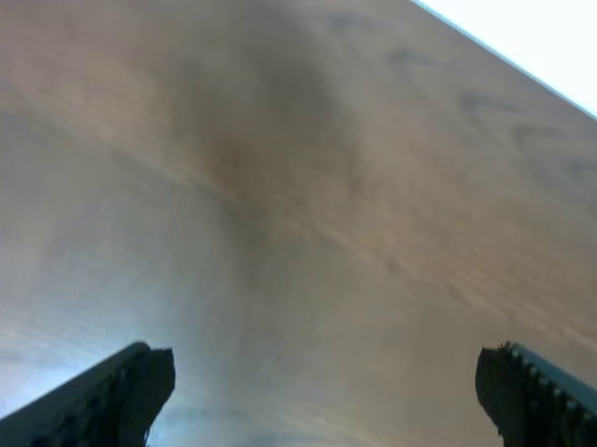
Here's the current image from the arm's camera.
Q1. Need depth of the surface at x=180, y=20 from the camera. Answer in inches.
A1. 16.7 in.

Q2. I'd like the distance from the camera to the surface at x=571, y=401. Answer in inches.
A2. 2.6 in.

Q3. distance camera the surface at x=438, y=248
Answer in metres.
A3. 0.468 m.

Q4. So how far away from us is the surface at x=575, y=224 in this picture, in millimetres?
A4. 539 mm.

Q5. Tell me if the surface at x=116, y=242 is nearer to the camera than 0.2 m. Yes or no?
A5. No.

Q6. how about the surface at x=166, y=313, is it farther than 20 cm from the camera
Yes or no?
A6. Yes.

